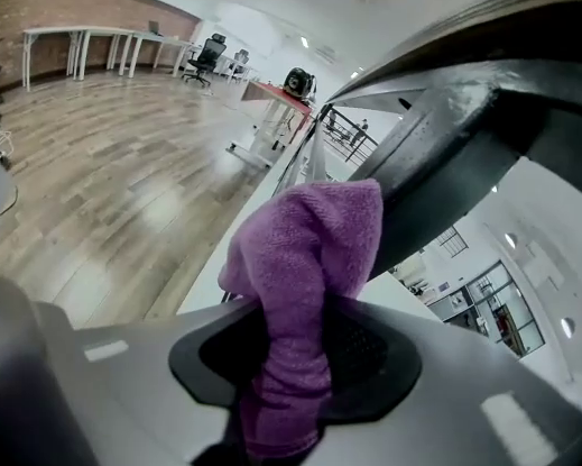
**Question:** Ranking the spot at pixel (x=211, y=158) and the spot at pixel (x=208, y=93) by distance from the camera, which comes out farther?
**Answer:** spot at pixel (x=208, y=93)

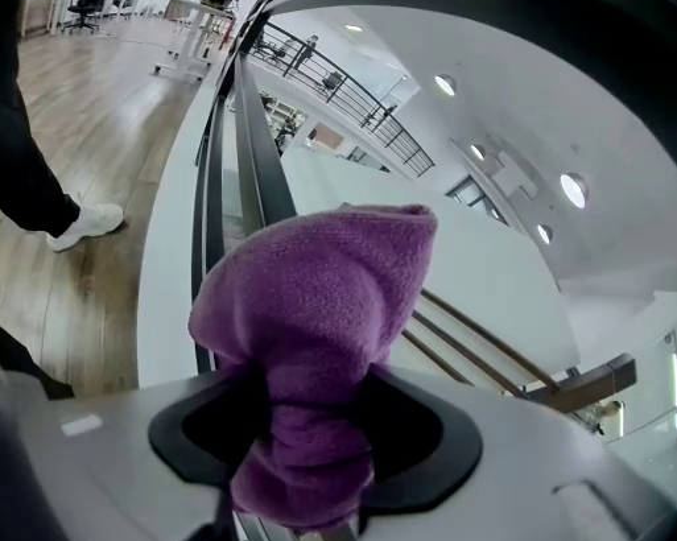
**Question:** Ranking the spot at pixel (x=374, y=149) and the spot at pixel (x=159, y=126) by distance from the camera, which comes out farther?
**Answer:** spot at pixel (x=374, y=149)

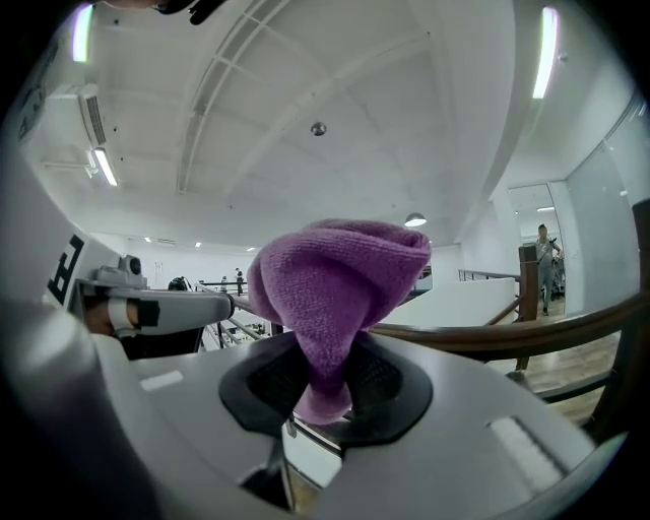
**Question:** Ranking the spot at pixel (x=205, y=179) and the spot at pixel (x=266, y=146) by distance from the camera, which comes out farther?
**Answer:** spot at pixel (x=205, y=179)

